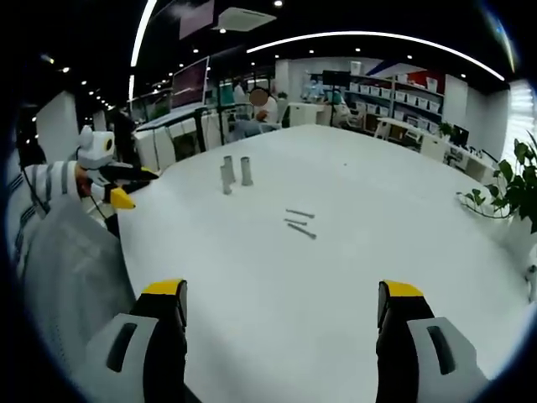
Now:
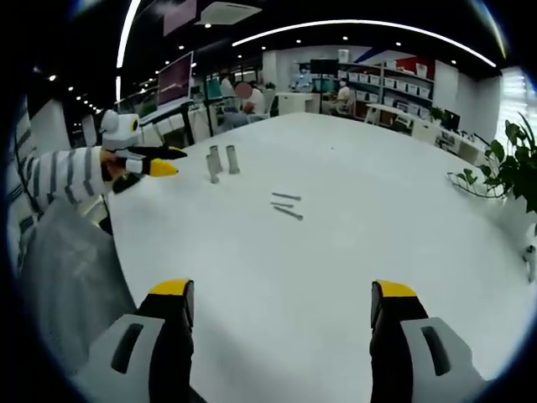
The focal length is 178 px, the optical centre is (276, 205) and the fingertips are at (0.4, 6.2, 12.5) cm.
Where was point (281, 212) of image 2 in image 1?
[294, 229]
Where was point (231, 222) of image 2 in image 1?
[243, 237]
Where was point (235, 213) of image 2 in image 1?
[247, 227]
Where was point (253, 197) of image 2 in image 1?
[266, 212]
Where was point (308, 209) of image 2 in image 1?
[321, 227]
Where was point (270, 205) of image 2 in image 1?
[283, 221]
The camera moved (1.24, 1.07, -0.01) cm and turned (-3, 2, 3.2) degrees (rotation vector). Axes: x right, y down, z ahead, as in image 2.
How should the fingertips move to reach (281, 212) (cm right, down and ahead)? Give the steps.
Same point in image 1: (294, 229)
Lens distortion: small
Without the rotation = (294, 229) rotated by (3, -2, -3.2) degrees = (289, 219)
Disparity in x = 289 - 281 = 8 px, too small to triangulate
Estimated depth ≈ 28.6 cm
Right of the camera = (x - centre x) * depth / focal length = (281 - 276) * 28.6 / 178 = 0.8 cm
Down from the camera = (y - centre y) * depth / focal length = (212 - 205) * 28.6 / 178 = 1.1 cm
From the fingertips = (right, down, depth) - fingertips = (0.8, 1.1, 28.6) - (0.4, 6.2, 12.5) = (0.4, -5.1, 16.1) cm
Between the fingers? no
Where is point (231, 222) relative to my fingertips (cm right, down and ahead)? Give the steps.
Same point in image 1: (243, 237)
Lens distortion: small
Without the rotation = (243, 237) rotated by (3, -2, -3.2) degrees = (238, 230)
Disparity in y = 230 - 222 = 8 px, too small to triangulate
Estimated depth ≈ 27.1 cm
Right of the camera ≈ -7.1 cm
Down from the camera ≈ 2.8 cm
From the fingertips = (right, down, depth) - fingertips = (-7.1, 2.8, 27.1) - (0.4, 6.2, 12.5) = (-7.5, -3.4, 14.6) cm
Between the fingers? no
